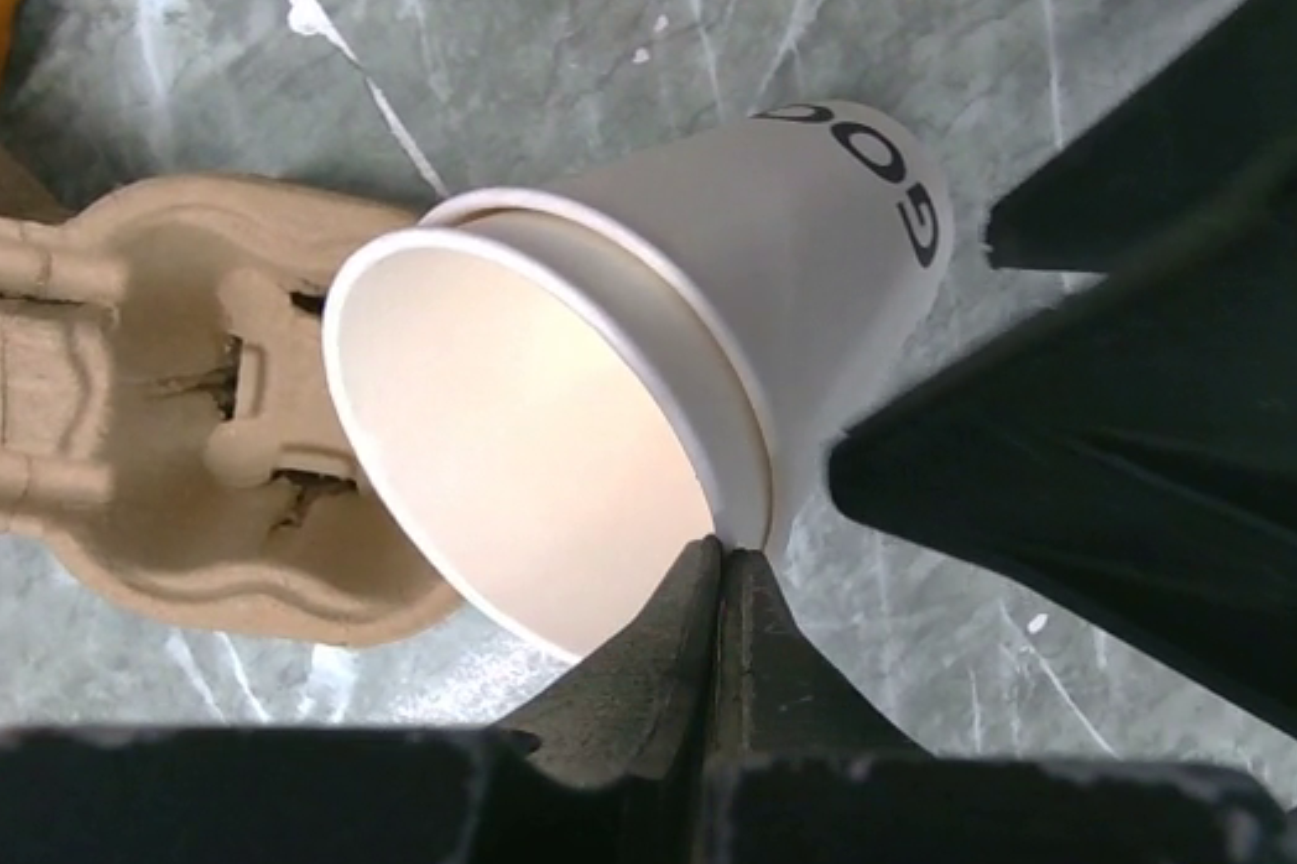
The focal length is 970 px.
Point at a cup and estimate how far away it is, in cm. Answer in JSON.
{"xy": [659, 370], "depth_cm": 13.5}
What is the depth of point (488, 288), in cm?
16.7
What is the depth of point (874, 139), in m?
0.219
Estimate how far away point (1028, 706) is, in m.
0.348
